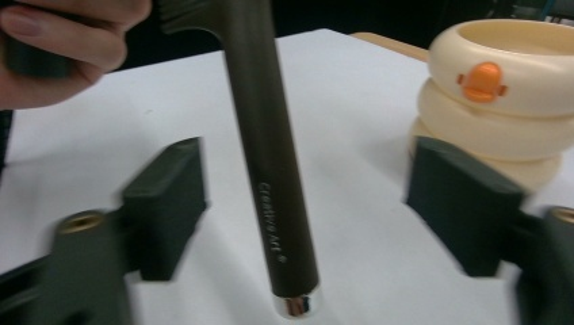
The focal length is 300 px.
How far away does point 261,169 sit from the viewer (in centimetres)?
10.0

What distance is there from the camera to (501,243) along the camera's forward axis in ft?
0.236

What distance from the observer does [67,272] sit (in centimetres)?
5.4

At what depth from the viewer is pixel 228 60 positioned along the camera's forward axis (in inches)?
3.97

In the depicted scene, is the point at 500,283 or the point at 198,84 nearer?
the point at 500,283

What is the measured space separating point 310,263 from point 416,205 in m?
0.042

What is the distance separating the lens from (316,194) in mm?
219

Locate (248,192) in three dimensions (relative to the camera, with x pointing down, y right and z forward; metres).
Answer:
(0.023, -0.029, 0.224)

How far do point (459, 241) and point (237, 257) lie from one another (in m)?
0.131

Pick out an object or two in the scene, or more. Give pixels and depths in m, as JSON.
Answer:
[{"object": "dark brush handle", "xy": [271, 169], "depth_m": 0.100}, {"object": "cup", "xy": [501, 88], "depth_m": 0.159}]

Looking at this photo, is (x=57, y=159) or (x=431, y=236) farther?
(x=57, y=159)

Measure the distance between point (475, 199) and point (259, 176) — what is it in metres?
0.064

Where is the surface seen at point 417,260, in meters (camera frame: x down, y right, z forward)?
(0.058, 0.077, 0.173)

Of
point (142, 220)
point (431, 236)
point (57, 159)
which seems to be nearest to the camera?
point (142, 220)

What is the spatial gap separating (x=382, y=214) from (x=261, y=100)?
13.9cm

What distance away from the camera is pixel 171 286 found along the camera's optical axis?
0.167 meters

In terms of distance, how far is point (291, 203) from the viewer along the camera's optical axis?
102mm

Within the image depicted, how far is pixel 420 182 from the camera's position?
9.5 cm
